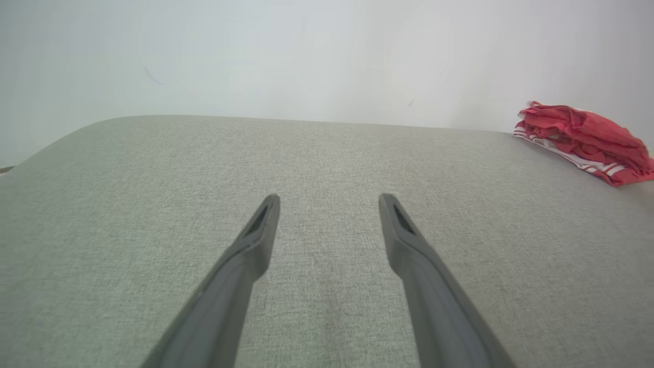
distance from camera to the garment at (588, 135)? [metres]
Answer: I'd estimate 0.328 metres.
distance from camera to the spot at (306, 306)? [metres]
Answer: I'd estimate 0.153 metres.
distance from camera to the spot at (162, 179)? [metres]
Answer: I'd estimate 0.237 metres.
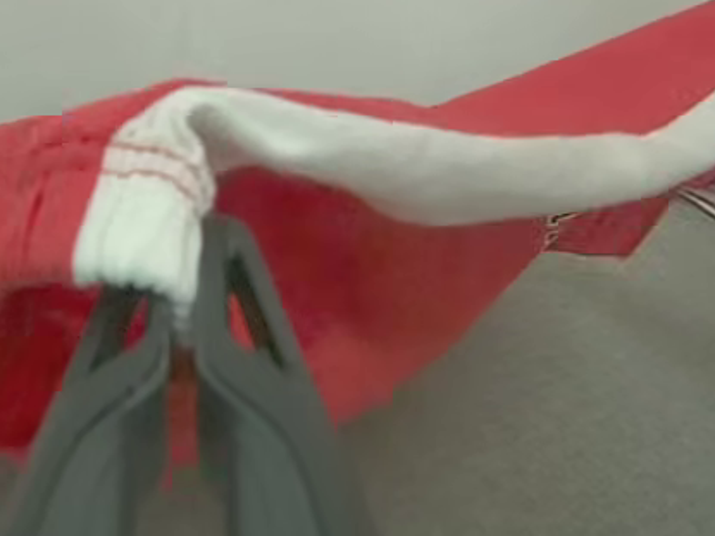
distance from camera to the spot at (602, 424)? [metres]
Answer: I'd estimate 0.317 metres.
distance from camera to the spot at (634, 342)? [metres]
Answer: I'd estimate 0.369 metres.
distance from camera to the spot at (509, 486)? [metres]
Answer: I'd estimate 0.279 metres.
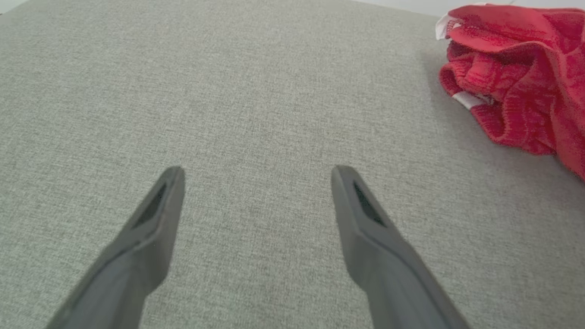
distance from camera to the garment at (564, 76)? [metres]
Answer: I'd estimate 0.216 metres.
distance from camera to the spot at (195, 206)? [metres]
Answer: I'd estimate 0.188 metres.
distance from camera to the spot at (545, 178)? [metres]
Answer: I'd estimate 0.240 metres.
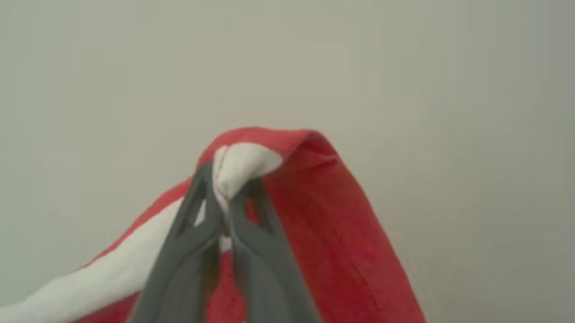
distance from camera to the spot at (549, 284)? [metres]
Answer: I'd estimate 0.307 metres.
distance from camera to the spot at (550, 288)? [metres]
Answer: I'd estimate 0.308 metres.
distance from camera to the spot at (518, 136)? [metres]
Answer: I'd estimate 0.275 metres.
